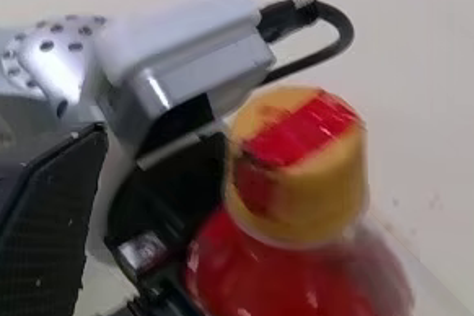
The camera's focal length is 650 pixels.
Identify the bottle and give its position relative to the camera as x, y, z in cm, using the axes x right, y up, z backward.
(0.7, -4.2, -13.9)
